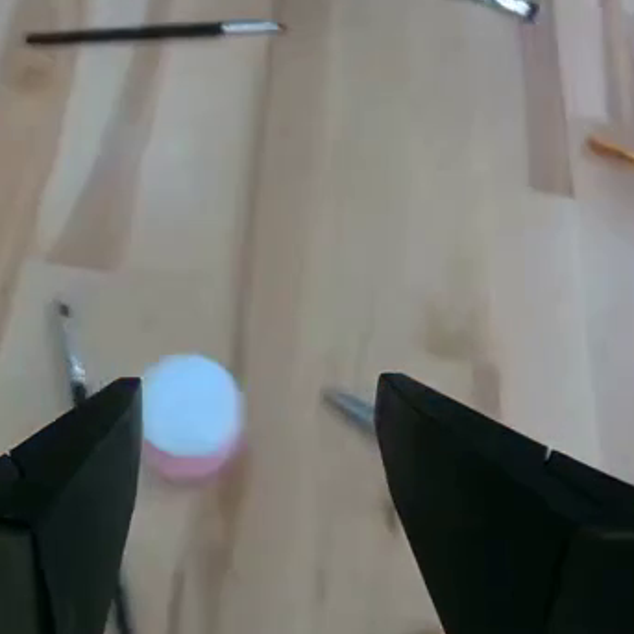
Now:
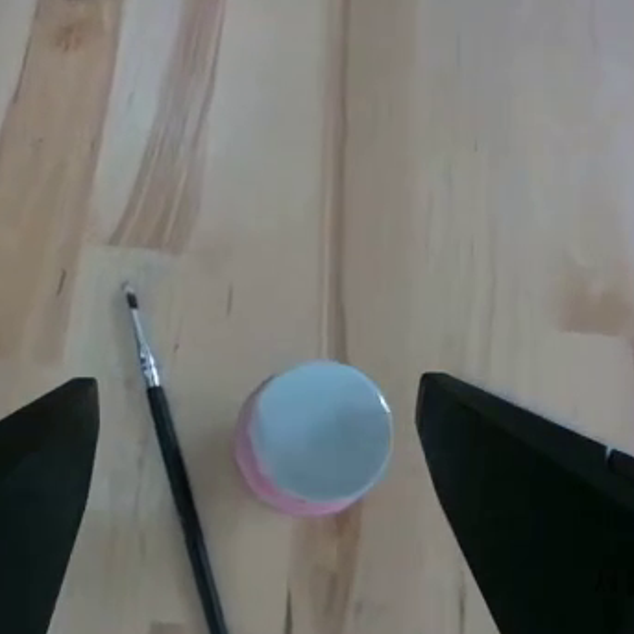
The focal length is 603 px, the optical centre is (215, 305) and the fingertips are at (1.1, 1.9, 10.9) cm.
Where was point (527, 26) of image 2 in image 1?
[415, 102]
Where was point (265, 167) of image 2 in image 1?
[188, 204]
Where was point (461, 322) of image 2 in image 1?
[341, 343]
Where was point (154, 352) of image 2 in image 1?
[80, 355]
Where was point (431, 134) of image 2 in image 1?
[329, 184]
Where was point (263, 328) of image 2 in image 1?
[174, 340]
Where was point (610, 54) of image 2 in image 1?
[481, 129]
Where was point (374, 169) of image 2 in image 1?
[280, 211]
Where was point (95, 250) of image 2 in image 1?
[34, 266]
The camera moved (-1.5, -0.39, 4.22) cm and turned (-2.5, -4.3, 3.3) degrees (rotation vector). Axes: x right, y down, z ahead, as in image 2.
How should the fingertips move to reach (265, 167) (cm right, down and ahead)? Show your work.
Same point in image 1: (188, 204)
Lens distortion: small
With the camera's turn undone = (188, 204) rotated by (2.5, 4.3, -3.3) degrees = (227, 177)
Parallax in x = 227 - 265 = -38 px
Pixels from centre = 227 - 215 = 12 px
Depth = (focal length × move right - pixels from centre × move ahead) / parallax = (603 × (-1.5) - 12 × 4.22) / (-38) = (-904.5 - 50.64) / (-38) = -955.14 / (-38) = 25.1 cm
Right of the camera = (x - centre x) × depth / focal length = (265 - 215) × 25.1 / 603 = 2.1 cm
Down from the camera = (y - centre y) × depth / focal length = (167 - 305) × 25.1 / 603 = -5.7 cm
Offset = (right, down, depth) - fingertips = (2.1, -5.7, 25.1) - (1.1, 1.9, 10.9) = (1.0, -7.6, 14.2) cm
Would the fingertips close on that exact spot? no
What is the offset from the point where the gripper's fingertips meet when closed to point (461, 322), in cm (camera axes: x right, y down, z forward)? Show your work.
Same point in image 1: (341, 343)
Lens distortion: small
With the camera's turn undone = (341, 343) rotated by (2.5, 4.3, -3.3) degrees = (390, 308)
Parallax in x = 390 - 461 = -71 px
Pixels from centre = 390 - 215 = 175 px
Depth = (focal length × move right - pixels from centre × move ahead) / parallax = (603 × (-1.5) - 175 × 4.22) / (-71) = (-904.5 - 738.5) / (-71) = -1643 / (-71) = 23.1 cm
Right of the camera = (x - centre x) × depth / focal length = (461 - 215) × 23.1 / 603 = 9.4 cm
Down from the camera = (y - centre y) × depth / focal length = (322 - 305) × 23.1 / 603 = 0.7 cm
Offset = (right, down, depth) - fingertips = (9.4, 0.7, 23.1) - (1.1, 1.9, 10.9) = (8.3, -1.2, 12.2) cm
Would the fingertips close on that exact spot? no
